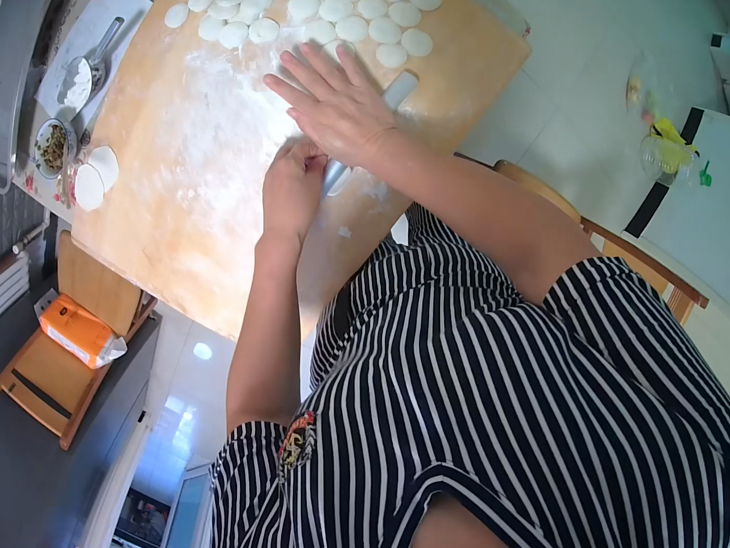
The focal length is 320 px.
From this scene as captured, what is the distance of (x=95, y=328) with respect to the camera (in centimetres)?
88.1

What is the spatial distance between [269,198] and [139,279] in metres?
0.349

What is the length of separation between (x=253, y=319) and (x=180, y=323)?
150.9 centimetres

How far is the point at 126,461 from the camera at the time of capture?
4.695ft

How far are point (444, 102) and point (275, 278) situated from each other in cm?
32.2

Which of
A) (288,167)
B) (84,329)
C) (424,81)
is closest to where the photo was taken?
(288,167)

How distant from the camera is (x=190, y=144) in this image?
0.387 metres

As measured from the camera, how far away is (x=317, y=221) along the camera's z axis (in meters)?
0.462

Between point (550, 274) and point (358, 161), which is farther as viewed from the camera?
point (358, 161)

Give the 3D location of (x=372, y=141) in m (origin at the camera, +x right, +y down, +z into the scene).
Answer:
(0.010, -0.152, 0.343)

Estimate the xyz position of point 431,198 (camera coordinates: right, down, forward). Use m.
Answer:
(0.070, -0.079, 0.323)

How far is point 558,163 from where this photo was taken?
3.889ft

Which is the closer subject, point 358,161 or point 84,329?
point 358,161

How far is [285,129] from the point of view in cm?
39.1

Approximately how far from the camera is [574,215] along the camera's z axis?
0.838 m

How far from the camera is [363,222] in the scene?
0.463 metres

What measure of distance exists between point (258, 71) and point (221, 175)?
0.528 ft

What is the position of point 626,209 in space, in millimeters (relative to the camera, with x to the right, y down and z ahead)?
(1421, -379, 1267)

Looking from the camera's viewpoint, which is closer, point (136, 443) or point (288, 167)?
point (288, 167)

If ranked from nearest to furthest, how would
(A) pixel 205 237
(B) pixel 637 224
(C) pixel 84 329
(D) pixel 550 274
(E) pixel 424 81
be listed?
(D) pixel 550 274 → (E) pixel 424 81 → (A) pixel 205 237 → (C) pixel 84 329 → (B) pixel 637 224

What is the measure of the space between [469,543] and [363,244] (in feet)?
1.351

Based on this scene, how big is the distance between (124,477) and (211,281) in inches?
82.40

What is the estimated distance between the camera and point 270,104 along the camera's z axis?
37.1cm
